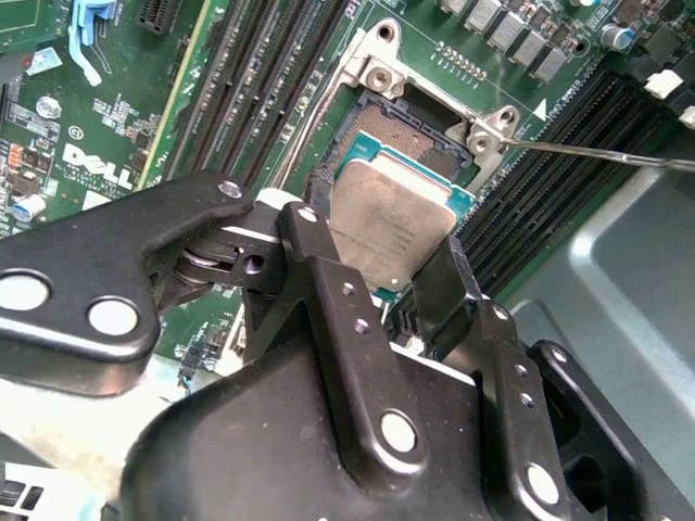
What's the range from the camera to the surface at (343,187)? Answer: about 5.4 inches
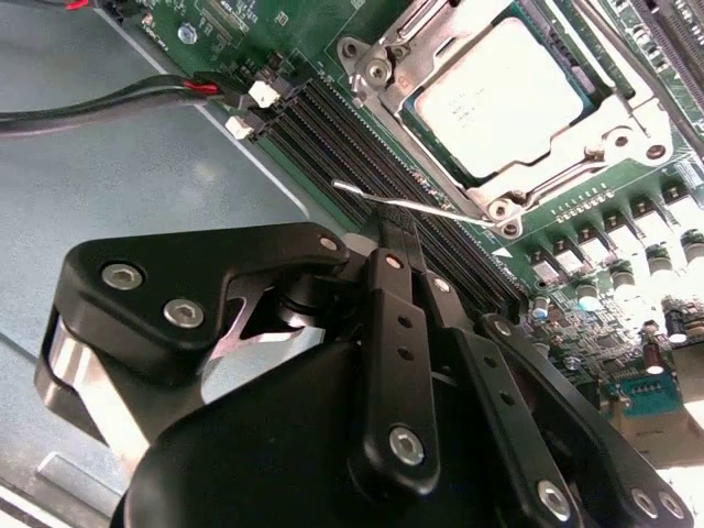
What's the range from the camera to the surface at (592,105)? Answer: about 5.3 inches
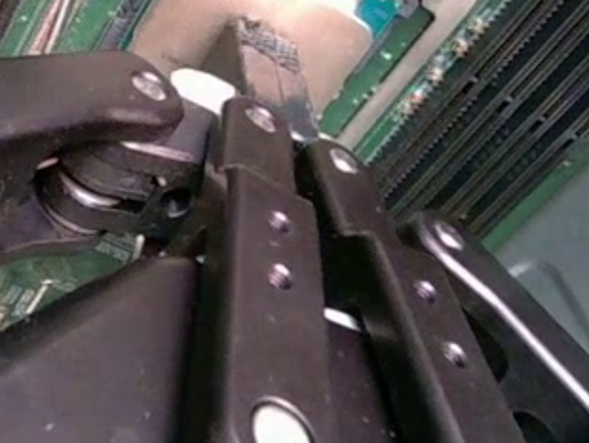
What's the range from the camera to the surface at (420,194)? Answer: about 7.3 inches
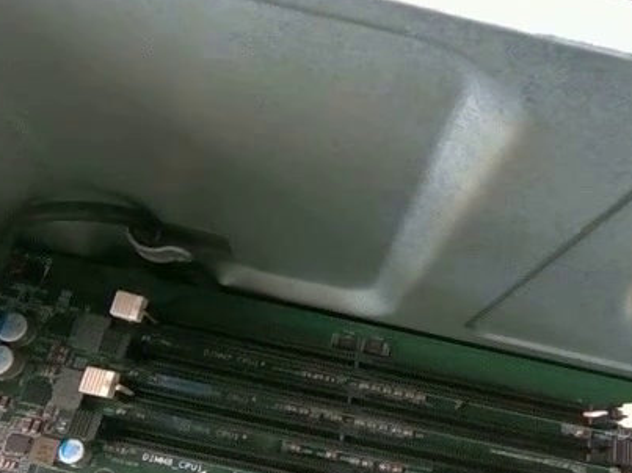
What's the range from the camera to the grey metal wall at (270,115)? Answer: about 3.9 inches
